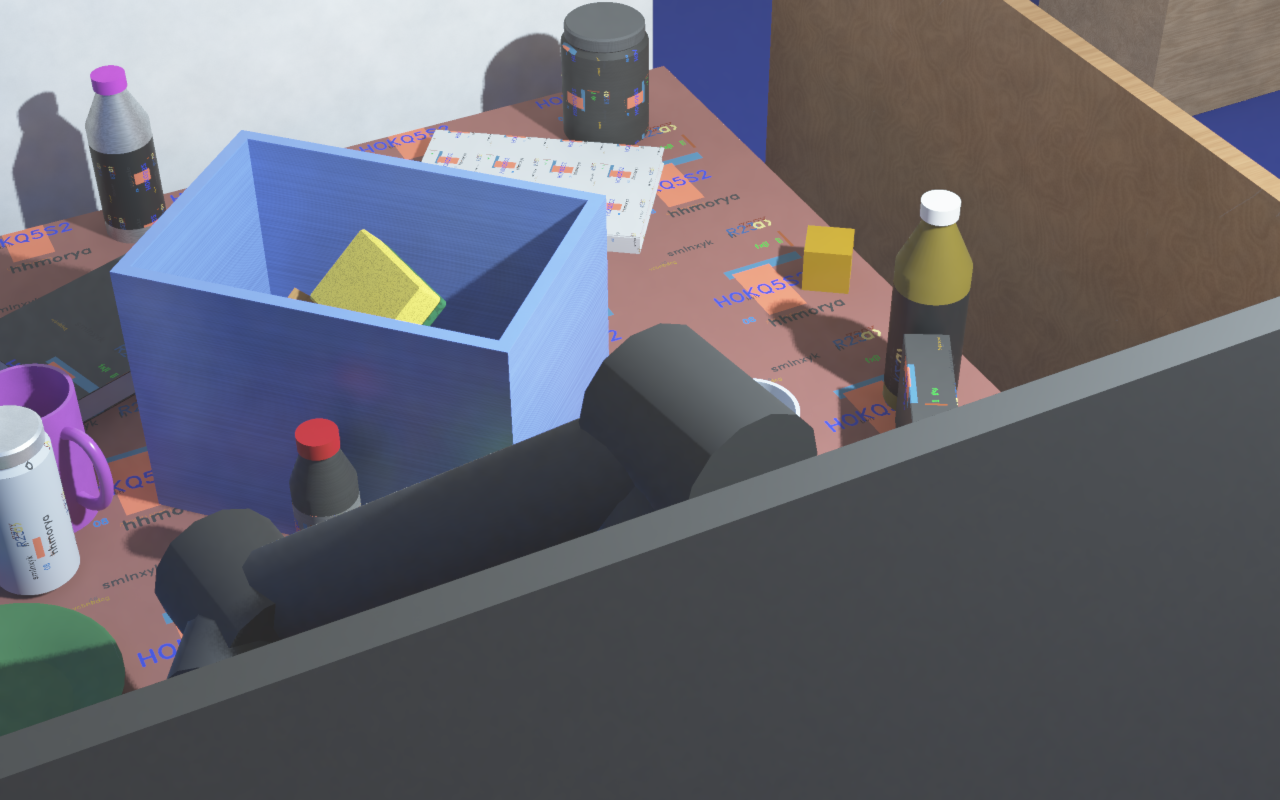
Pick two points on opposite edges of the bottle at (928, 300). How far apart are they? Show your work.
Actual size ≈ 5.8 cm
Edges: (892, 297), (967, 305)
Apparent size = √((967 − 892)² + (305 − 297)²) = 75 px
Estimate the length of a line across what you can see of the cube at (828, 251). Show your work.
Actual size ≈ 5.6 cm
Edges: (825, 291), (830, 227)
Apparent size = √((830 − 825)² + (291 − 227)²) = 64 px
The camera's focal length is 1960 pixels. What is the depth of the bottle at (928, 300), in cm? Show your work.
Depth = focal length × actual size ÷ apparent size = 1960 × 5.8 ÷ 75 = 151.6 cm
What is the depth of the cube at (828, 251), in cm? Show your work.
Depth = focal length × actual size ÷ apparent size = 1960 × 5.6 ÷ 64 = 171.5 cm
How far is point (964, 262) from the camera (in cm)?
151.6
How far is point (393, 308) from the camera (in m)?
1.39
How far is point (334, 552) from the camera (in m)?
1.15
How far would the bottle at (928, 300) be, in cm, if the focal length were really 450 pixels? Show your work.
Depth = focal length × actual size ÷ apparent size = 450 × 5.8 ÷ 75 = 34.8 cm
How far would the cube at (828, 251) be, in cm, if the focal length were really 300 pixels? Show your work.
Depth = focal length × actual size ÷ apparent size = 300 × 5.6 ÷ 64 = 26.2 cm
